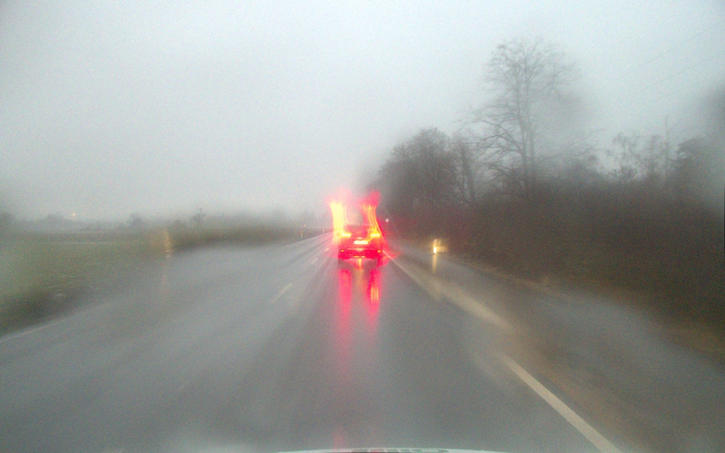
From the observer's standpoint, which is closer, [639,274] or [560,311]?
[560,311]

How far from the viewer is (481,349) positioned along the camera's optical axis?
25.6 feet

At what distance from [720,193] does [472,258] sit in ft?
36.6

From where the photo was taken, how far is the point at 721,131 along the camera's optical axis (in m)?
49.8

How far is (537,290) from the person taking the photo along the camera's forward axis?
17.0 meters

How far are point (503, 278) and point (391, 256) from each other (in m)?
4.11

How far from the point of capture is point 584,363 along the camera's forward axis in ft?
24.9

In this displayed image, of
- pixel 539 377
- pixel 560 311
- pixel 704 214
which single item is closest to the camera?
pixel 539 377

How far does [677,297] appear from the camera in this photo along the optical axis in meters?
12.3

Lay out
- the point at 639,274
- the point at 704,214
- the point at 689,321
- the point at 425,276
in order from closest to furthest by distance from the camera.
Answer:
1. the point at 689,321
2. the point at 639,274
3. the point at 425,276
4. the point at 704,214

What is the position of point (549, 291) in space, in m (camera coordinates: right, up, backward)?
(4.88, -1.77, -16.39)

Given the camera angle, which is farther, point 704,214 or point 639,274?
point 704,214

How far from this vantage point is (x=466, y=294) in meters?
15.3

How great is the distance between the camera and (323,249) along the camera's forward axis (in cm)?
2241

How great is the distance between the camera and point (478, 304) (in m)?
13.0

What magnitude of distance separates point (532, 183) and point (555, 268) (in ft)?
17.7

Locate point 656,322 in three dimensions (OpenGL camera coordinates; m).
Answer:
(5.57, -1.83, -11.78)

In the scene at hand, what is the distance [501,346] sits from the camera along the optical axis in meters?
7.81

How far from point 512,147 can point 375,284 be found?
19.8 metres

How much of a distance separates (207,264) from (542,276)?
13536mm

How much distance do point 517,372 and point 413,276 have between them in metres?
11.6

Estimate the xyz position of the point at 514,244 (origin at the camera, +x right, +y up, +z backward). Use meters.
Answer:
(6.01, -0.83, -25.02)

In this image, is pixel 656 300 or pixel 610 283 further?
pixel 610 283
